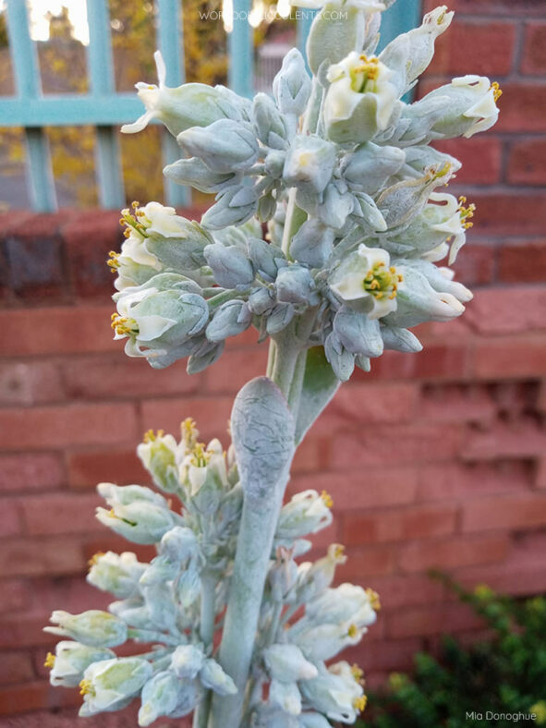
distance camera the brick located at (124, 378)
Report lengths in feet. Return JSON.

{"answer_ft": 4.3}

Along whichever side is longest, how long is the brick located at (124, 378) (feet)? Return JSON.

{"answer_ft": 0.7}

